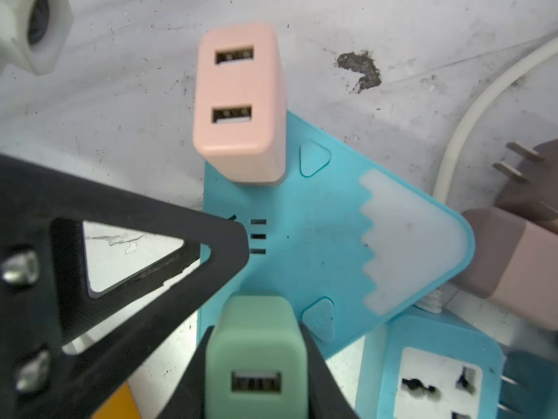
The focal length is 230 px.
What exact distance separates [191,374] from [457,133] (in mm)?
178

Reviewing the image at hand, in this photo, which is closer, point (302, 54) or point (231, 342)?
point (231, 342)

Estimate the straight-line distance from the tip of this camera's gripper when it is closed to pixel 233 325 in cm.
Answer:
3.6

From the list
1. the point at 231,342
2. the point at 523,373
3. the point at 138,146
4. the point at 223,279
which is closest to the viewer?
the point at 231,342

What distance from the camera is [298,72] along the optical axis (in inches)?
6.56

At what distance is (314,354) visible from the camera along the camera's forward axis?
0.250 ft

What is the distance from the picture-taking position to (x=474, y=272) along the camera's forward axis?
0.419 ft

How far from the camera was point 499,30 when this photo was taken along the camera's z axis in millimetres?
156

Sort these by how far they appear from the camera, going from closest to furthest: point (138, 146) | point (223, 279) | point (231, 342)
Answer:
point (231, 342) < point (223, 279) < point (138, 146)

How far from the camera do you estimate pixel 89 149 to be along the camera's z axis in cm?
18.1

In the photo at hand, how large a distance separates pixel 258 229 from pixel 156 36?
0.18 meters

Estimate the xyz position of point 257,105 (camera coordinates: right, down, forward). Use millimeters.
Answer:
(-6, -27, 65)

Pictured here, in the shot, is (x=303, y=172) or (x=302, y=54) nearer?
(x=303, y=172)

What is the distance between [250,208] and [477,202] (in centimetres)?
13.8

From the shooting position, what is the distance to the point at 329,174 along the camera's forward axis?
0.11 meters

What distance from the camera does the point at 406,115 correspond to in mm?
159

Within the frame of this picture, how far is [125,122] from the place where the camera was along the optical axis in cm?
17.8

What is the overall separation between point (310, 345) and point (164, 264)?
0.259ft

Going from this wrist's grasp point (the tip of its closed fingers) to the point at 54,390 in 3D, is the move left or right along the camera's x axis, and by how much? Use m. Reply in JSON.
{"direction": "left", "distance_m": 0.039}

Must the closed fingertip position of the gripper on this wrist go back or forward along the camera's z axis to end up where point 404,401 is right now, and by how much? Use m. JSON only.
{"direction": "forward", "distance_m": 0.028}

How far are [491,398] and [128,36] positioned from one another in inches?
12.46

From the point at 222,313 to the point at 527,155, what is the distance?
17.2 centimetres

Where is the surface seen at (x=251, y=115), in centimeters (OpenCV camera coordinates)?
(-0.8, -2.6, 6.8)

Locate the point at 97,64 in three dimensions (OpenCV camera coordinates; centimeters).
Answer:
(-15.7, -11.7, 18.4)

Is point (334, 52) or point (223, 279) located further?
point (334, 52)

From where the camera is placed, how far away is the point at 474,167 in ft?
0.51

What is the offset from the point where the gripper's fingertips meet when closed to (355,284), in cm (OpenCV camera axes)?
(4.3, -1.9, 0.9)
